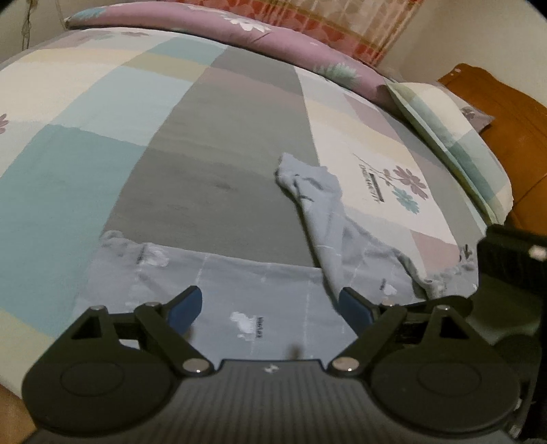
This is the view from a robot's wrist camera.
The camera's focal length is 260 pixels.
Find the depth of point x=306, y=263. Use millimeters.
257

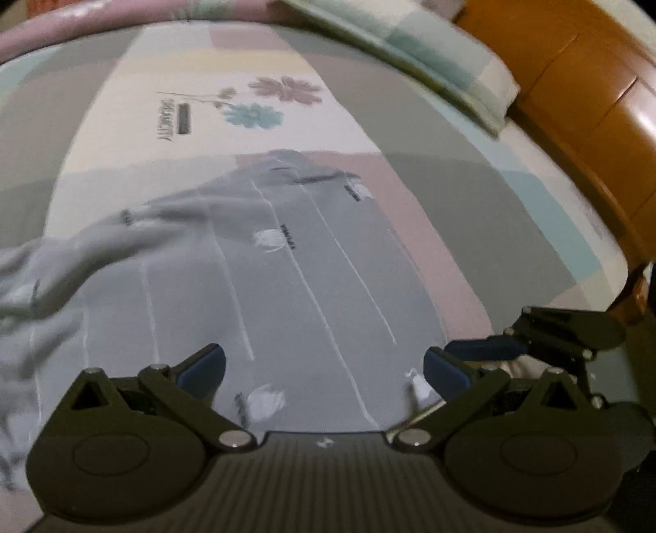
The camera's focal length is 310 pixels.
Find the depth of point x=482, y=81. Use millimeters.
517

